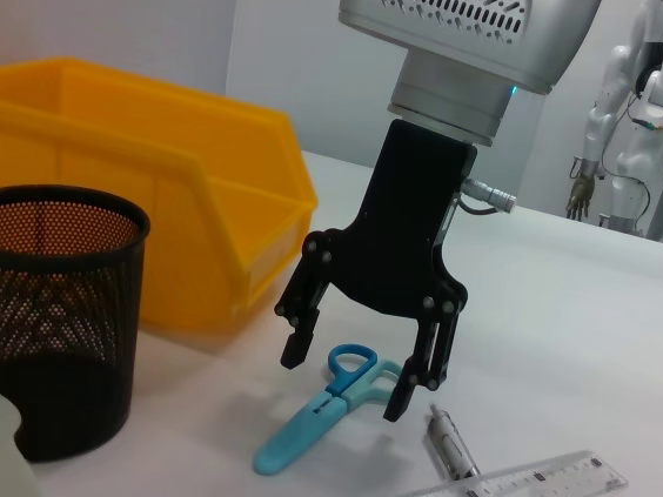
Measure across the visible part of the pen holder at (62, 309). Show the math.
Physical size: about 12.8 cm
Edges: (75, 187), (75, 456)
Apparent size = 456 - 187 = 269 px
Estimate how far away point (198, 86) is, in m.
0.82
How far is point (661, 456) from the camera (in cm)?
42.5
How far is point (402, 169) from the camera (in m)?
0.32
